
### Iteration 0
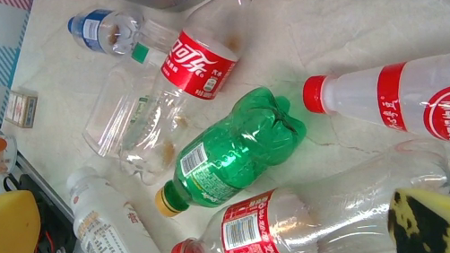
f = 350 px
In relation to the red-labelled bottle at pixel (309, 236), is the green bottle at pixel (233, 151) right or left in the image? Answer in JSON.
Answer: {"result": "left"}
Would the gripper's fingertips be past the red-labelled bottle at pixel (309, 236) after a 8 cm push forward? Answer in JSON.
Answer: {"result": false}

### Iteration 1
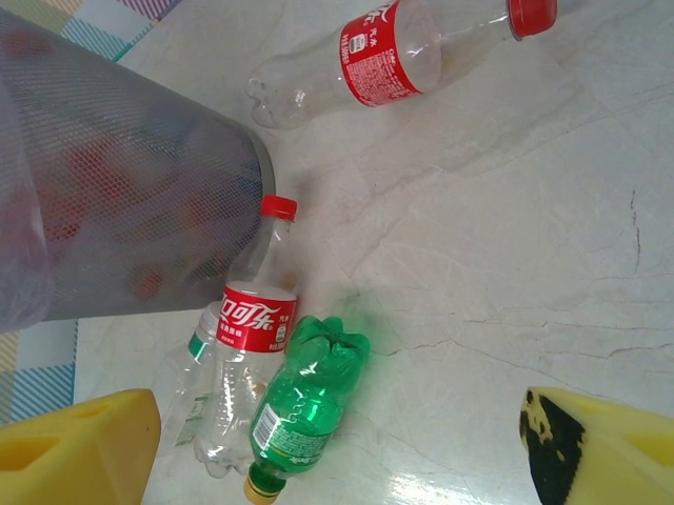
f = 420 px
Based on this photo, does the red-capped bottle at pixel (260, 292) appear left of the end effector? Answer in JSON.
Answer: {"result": true}
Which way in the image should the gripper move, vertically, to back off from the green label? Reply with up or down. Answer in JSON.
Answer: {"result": "up"}
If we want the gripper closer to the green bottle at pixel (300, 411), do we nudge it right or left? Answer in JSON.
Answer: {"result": "left"}
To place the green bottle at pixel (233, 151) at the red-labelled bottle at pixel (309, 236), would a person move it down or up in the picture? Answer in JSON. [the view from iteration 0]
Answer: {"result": "down"}
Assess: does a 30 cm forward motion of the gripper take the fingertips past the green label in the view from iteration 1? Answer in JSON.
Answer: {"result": true}
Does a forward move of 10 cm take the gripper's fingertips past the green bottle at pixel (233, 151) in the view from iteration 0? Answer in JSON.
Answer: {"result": false}
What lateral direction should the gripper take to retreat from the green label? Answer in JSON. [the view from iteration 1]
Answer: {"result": "right"}
